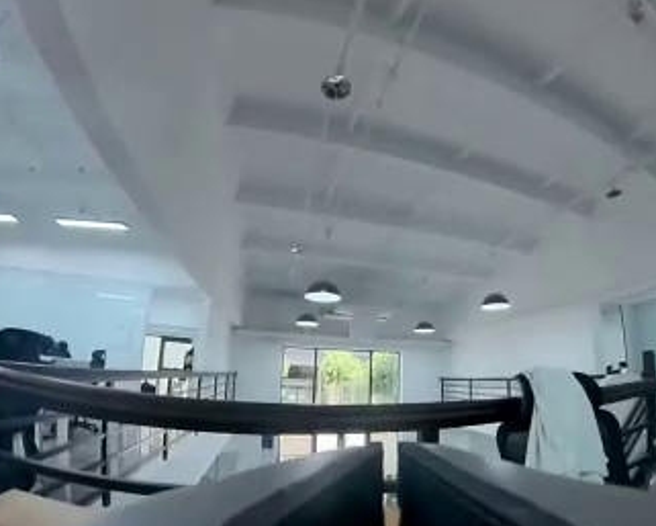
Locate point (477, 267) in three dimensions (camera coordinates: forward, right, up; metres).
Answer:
(5.628, 2.933, -0.050)

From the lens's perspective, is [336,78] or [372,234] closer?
[336,78]

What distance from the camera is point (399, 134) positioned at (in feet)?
10.808

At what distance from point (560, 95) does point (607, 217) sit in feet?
8.391

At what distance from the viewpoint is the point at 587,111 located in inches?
87.62

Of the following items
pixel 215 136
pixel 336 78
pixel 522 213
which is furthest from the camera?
pixel 522 213

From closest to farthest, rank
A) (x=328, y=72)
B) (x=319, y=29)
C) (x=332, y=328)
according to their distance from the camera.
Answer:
(x=319, y=29)
(x=328, y=72)
(x=332, y=328)

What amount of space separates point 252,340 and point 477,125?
5375 mm

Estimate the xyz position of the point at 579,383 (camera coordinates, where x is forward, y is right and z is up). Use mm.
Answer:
(721, 776, -374)

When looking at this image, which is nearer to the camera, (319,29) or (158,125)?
(158,125)

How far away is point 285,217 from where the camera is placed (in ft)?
16.171

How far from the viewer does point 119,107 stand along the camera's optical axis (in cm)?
141.8

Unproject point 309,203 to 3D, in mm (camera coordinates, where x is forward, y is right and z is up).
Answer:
(4498, -274, 859)

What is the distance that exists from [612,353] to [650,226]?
1.993 meters

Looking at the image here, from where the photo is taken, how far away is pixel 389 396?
565.3 centimetres

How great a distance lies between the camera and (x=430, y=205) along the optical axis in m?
4.426

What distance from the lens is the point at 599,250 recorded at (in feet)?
11.520

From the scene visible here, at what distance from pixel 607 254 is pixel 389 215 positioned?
338.4 centimetres

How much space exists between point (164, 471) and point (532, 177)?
17.608ft

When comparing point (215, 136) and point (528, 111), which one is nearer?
point (528, 111)

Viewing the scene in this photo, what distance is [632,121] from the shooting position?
2.104 metres

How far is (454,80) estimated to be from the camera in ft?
8.052

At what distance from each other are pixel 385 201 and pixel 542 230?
2.839m
